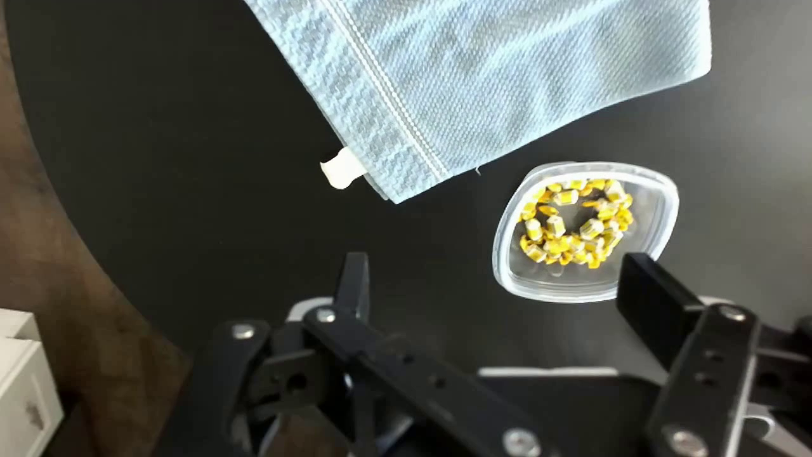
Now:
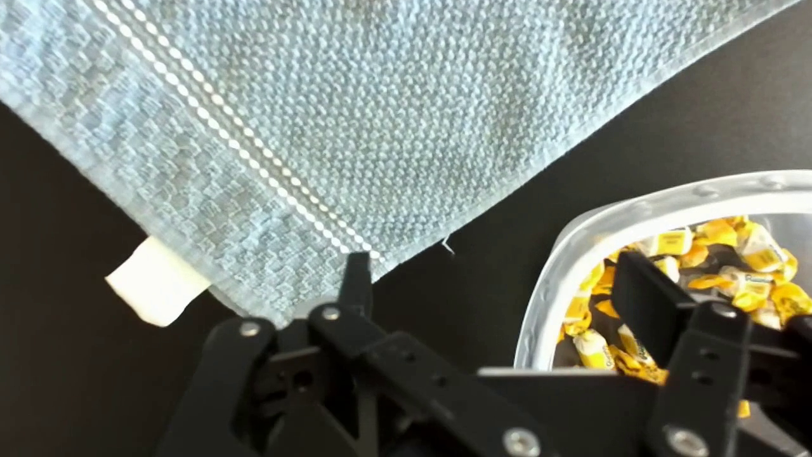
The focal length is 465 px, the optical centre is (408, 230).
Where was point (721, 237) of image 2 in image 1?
[598, 184]
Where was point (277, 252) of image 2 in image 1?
[401, 162]
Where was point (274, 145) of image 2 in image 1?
[413, 117]
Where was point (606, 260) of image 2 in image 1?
[547, 187]
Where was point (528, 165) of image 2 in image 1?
[521, 141]
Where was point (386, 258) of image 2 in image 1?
[448, 172]
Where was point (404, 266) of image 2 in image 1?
[455, 176]
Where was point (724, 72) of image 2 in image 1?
[612, 114]
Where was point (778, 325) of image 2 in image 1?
[616, 227]
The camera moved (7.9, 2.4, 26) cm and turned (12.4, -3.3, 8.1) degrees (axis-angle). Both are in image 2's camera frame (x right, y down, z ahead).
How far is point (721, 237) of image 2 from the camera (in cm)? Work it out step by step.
Same point in image 1: (598, 184)
Lens distortion: small
Corrected for the turn = (598, 184) rotated by (-12.4, 3.3, -8.1) degrees = (628, 256)
Disparity in x = 628 − 721 = -93 px
Pixels from centre = 628 − 408 = 220 px
Depth = (focal length × move right − pixels from centre × move ahead) ÷ disparity = (465 × 7.9 − 220 × 26) ÷ (-93) = (3673.5 − 5720) ÷ (-93) = -2046.5 ÷ (-93) = 22.0 cm
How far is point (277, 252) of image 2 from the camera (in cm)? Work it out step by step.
Same point in image 1: (401, 162)
Lens distortion: small
Corrected for the turn = (401, 162) rotated by (-12.4, 3.3, -8.1) degrees = (425, 263)
Disparity in x = 425 − 277 = 148 px
Pixels from centre = 425 − 408 = 17 px
Depth = (focal length × move right − pixels from centre × move ahead) ÷ disparity = (465 × 7.9 − 17 × 26) ÷ 148 = (3673.5 − 442) ÷ 148 = 3231.5 ÷ 148 = 21.8 cm
